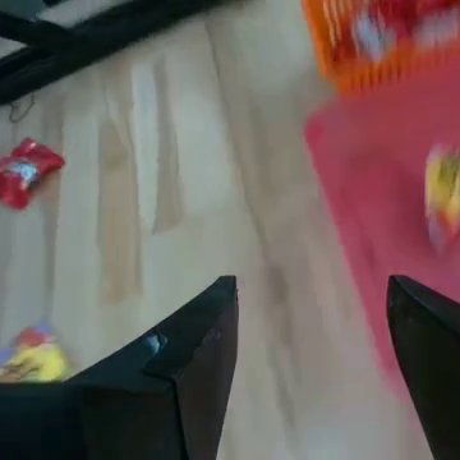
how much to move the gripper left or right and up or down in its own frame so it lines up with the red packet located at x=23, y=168 28.6 centimeters to the left, 3.9 centimeters down
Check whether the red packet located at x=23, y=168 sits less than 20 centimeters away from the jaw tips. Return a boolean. false
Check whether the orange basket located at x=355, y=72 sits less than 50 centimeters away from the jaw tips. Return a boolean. true
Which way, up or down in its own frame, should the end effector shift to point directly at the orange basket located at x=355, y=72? up
